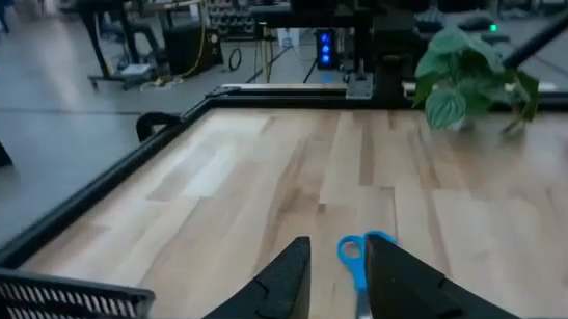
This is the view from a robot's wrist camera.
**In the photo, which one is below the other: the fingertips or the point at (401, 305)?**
the point at (401, 305)

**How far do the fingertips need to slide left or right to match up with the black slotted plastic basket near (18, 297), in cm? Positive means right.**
-22.3

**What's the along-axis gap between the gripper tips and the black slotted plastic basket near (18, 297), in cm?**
10.6

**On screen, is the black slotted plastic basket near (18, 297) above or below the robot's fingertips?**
below

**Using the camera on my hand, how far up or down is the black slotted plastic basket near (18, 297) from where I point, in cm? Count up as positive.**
-10.3

